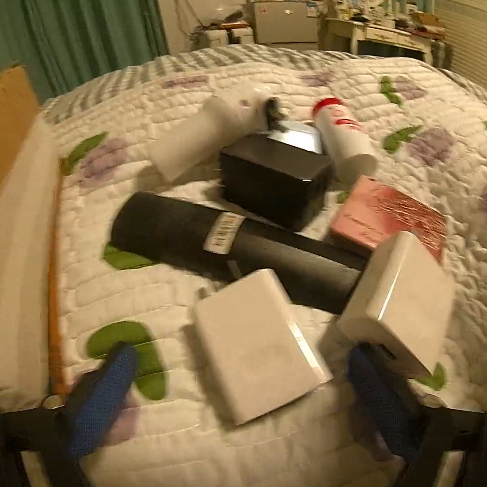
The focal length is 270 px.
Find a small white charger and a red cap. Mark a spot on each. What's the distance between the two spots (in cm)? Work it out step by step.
Small white charger: at (260, 344), depth ≈ 11.5 cm
Red cap: at (325, 103), depth ≈ 19.4 cm
Offset across the image ≈ 18.6 cm
Depth offset = 19.4 - 11.5 = 7.9 cm
Distance = sqrt(offset across the image^2 + depth offset^2) = sqrt(18.6^2 + 7.9^2) = 20.2 cm
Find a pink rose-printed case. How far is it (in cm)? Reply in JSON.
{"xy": [390, 218], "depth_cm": 14.4}
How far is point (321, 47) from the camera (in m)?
1.391
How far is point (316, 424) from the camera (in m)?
0.104
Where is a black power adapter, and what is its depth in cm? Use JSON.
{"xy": [275, 179], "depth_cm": 14.6}
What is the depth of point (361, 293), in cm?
11.1
